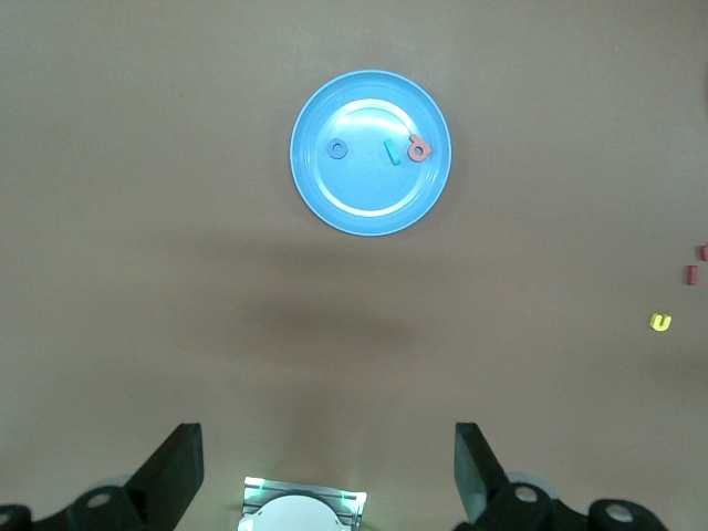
**Question:** What's the camera depth reading for the blue plate located at (357,176), in m? Tell me briefly.
**Answer:** It's roughly 0.547 meters from the lens.

**Question:** Do you know how wide the blue plate located at (357,176) is, in m? Tell me briefly.
**Answer:** 0.197 meters

